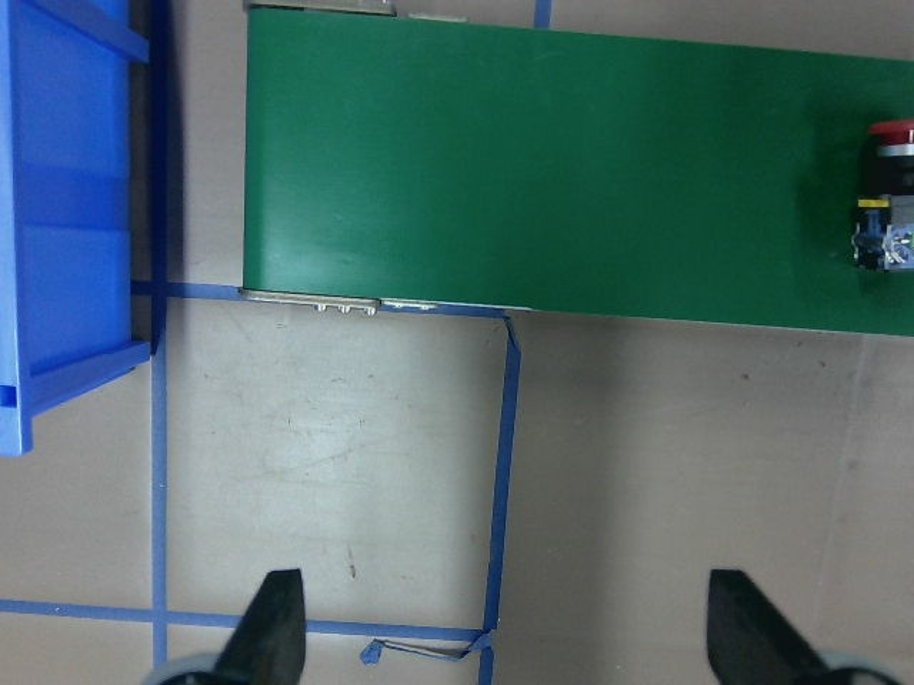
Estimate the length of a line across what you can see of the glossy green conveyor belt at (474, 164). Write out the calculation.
Physical size ≈ 34.1 cm
Edge pixels: (248, 148), (856, 191)
Size in the image = √((856 - 248)² + (191 - 148)²) = 610 px
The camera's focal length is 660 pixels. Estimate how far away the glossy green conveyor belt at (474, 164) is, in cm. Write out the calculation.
Distance from the camera = focal length · physical size / size in the image = 660 · 34.1 / 610 = 36.9 cm
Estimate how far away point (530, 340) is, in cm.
45.2
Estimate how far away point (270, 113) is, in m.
0.361
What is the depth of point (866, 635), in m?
0.491
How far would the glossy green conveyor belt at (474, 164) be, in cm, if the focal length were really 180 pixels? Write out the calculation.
Distance from the camera = focal length · physical size / size in the image = 180 · 34.1 / 610 = 10.1 cm
